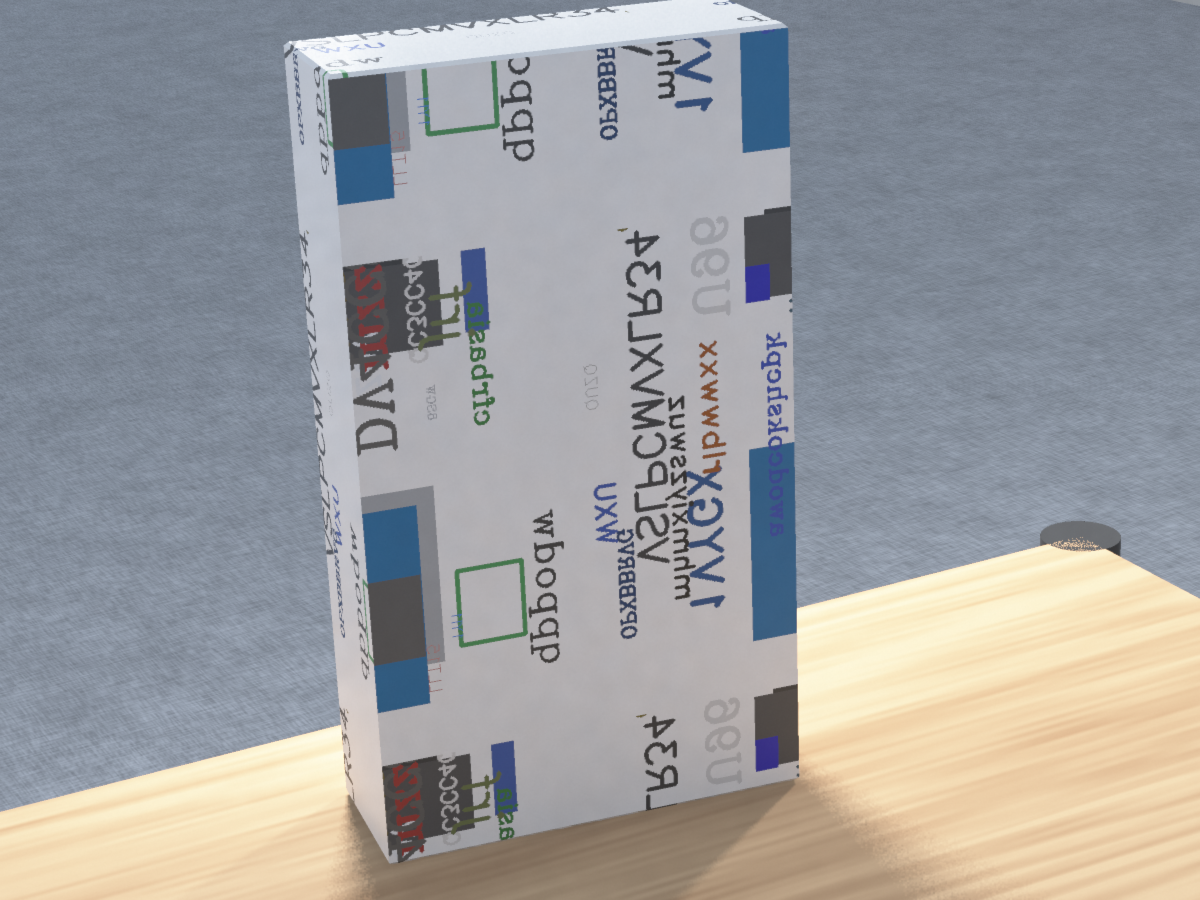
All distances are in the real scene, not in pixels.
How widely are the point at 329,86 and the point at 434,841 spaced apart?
159mm

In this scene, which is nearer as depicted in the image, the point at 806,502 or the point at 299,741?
the point at 299,741

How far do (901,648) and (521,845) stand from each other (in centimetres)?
12.6

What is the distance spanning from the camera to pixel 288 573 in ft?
7.084

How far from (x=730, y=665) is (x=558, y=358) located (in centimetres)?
8.1

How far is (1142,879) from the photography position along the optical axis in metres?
0.510

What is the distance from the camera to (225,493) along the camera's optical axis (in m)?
2.340

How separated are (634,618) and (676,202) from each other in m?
0.087

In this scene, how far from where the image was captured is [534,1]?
4.542 meters

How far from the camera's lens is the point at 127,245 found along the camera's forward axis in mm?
3143

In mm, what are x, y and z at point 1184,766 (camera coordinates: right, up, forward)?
(126, -68, 553)

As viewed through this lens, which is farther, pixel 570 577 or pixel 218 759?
pixel 218 759

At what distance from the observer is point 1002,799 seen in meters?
0.543

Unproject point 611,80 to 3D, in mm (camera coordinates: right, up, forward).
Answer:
(2, 70, 488)

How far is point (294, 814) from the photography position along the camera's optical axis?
54.9cm

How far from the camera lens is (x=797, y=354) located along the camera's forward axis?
2.646 meters

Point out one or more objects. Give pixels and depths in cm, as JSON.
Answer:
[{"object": "box", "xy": [553, 412], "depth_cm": 50.6}]

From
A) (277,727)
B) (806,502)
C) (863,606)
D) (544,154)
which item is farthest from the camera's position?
(806,502)
